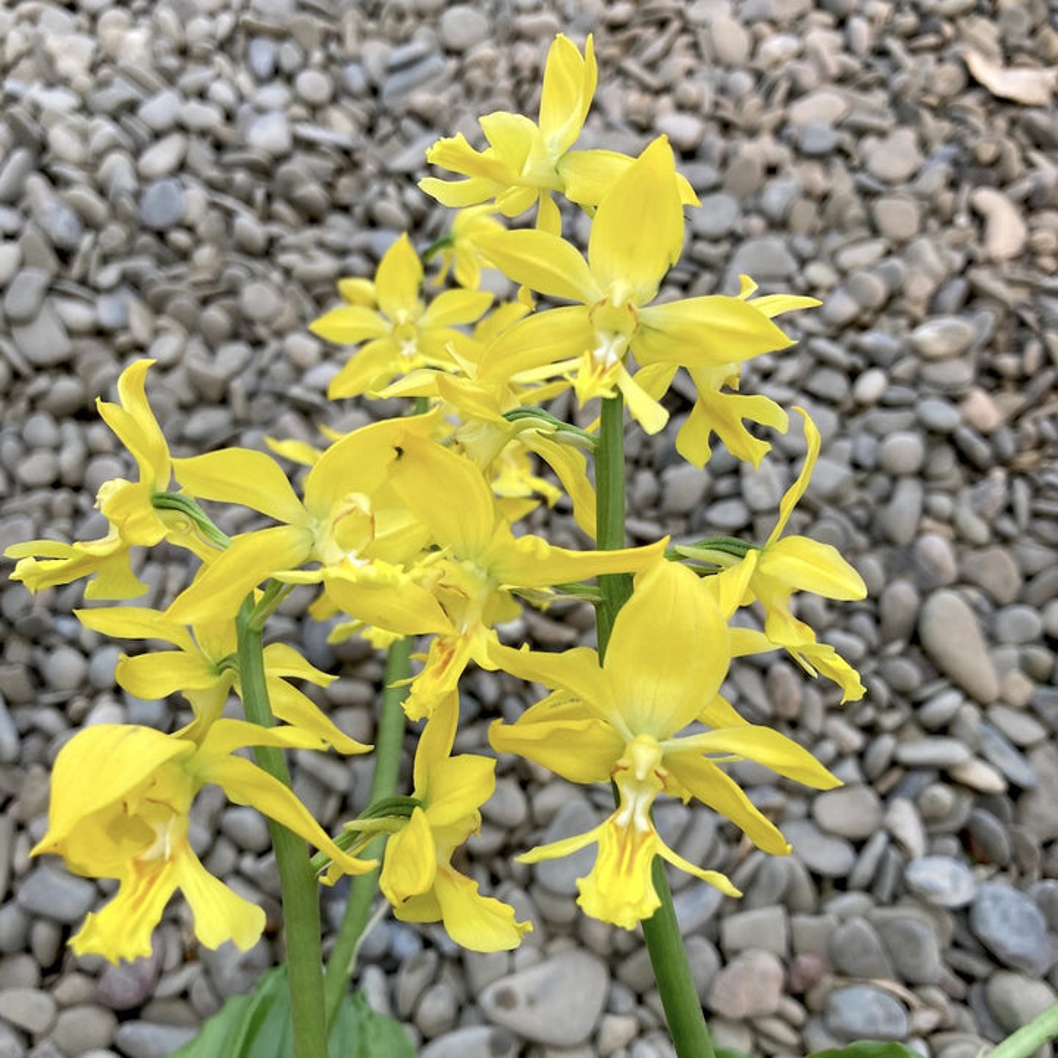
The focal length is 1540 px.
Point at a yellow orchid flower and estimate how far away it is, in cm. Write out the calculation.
Location: (645, 738)
Edges: (645, 917), (651, 567)
Size in pixels = √((651 - 645)² + (917 - 567)²) = 350 px
Physical size ≈ 4.8 cm
Distance from the camera = focal length · physical size / size in pixels = 1540 · 4.8 / 350 = 21.1 cm
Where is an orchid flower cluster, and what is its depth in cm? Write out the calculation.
Location: (454, 557)
Edges: (124, 954), (689, 190)
Size in pixels = √((689 - 124)² + (954 - 190)²) = 950 px
Physical size ≈ 13.6 cm
Distance from the camera = focal length · physical size / size in pixels = 1540 · 13.6 / 950 = 22.0 cm
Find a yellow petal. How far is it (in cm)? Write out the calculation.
Location: (666, 651)
Edges: (653, 735), (679, 565)
Size in pixels = √((679 - 653)² + (735 - 565)²) = 172 px
Physical size ≈ 2.3 cm
Distance from the camera = focal length · physical size / size in pixels = 1540 · 2.3 / 172 = 20.6 cm
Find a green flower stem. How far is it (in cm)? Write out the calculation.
Location: (376, 792)
Edges: (329, 1027), (409, 639)
Size in pixels = √((409 - 329)² + (1027 - 639)²) = 396 px
Physical size ≈ 8.5 cm
Distance from the camera = focal length · physical size / size in pixels = 1540 · 8.5 / 396 = 33.1 cm
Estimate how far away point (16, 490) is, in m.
0.432
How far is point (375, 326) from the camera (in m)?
0.353
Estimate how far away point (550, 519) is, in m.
0.439
